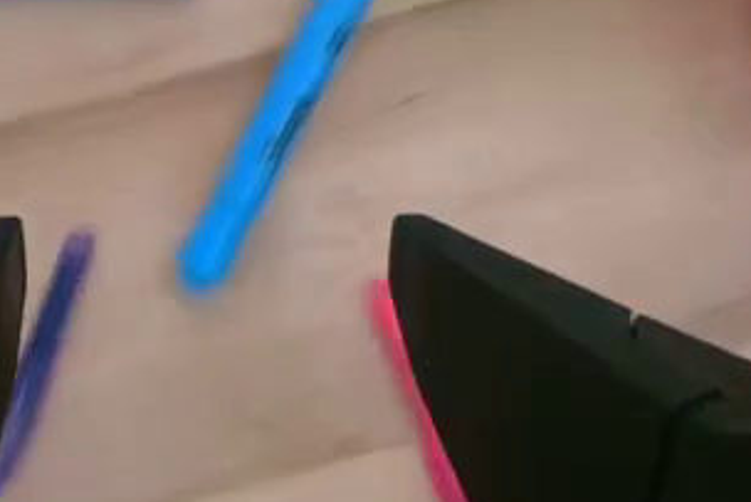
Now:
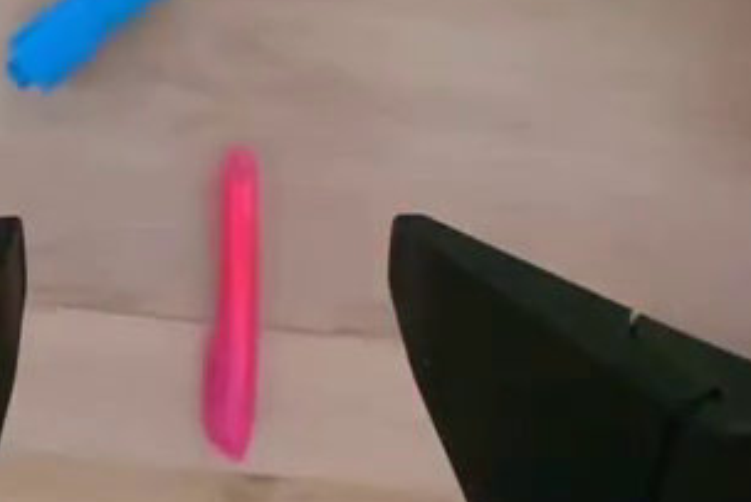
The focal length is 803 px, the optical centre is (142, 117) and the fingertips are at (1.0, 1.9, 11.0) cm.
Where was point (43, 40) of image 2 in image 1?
[204, 248]
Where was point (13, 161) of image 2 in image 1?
[211, 363]
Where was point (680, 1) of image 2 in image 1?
[622, 51]
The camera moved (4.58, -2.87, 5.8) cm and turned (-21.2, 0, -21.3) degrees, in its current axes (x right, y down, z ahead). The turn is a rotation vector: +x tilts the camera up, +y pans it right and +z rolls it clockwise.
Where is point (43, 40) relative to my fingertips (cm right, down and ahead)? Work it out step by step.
In image 1: (204, 248)
Lens distortion: small
With the camera's turn undone = (204, 248) rotated by (21.2, 0, 21.3) degrees = (208, -32)
Shift in x = 208 − 43 = 165 px
Pixels from centre = 208 − 142 = 66 px
Depth = (focal length × move right − pixels from centre × move ahead) / shift = (803 × 4.58 − 66 × 5.8) / 165 = (3677.74 − 382.8) / 165 = 3294.94 / 165 = 20.0 cm
Right of the camera = (x − centre x) × depth / focal length = (43 − 142) × 20.0 / 803 = -2.5 cm
Down from the camera = (y − centre y) × depth / focal length = (40 − 117) × 20.0 / 803 = -1.9 cm
From the fingertips = (right, down, depth) − fingertips = (-2.5, -1.9, 20.0) − (1.0, 1.9, 11.0) = (-3.5, -3.8, 9.0) cm
Would the fingertips close on that exact spot? no
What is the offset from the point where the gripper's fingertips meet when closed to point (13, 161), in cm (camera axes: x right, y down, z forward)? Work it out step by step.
In image 1: (211, 363)
Lens distortion: small
With the camera's turn undone = (211, 363) rotated by (21.2, 0, 21.3) degrees = (172, 73)
Shift in x = 172 − 13 = 159 px
Pixels from centre = 172 − 142 = 30 px
Depth = (focal length × move right − pixels from centre × move ahead) / shift = (803 × 4.58 − 30 × 5.8) / 159 = (3677.74 − 174) / 159 = 3503.74 / 159 = 22.0 cm
Right of the camera = (x − centre x) × depth / focal length = (13 − 142) × 22.0 / 803 = -3.5 cm
Down from the camera = (y − centre y) × depth / focal length = (161 − 117) × 22.0 / 803 = 1.2 cm
From the fingertips = (right, down, depth) − fingertips = (-3.5, 1.2, 22.0) − (1.0, 1.9, 11.0) = (-4.5, -0.7, 11.0) cm
Would the fingertips close on that exact spot? no
